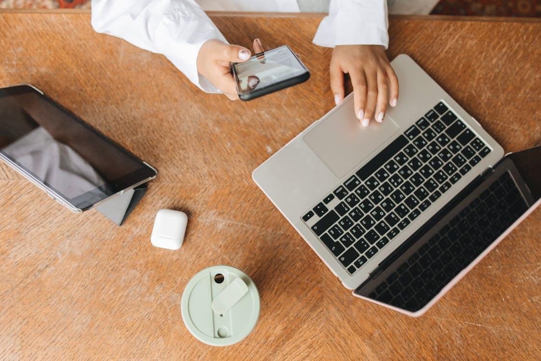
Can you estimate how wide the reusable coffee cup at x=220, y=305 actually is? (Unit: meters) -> 0.102
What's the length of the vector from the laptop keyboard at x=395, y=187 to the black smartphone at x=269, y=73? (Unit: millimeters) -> 243
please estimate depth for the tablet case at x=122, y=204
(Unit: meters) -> 0.698
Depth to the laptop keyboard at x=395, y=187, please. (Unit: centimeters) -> 68.8
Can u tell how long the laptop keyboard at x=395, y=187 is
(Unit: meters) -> 0.266
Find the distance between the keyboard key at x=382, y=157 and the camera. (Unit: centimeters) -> 69.9
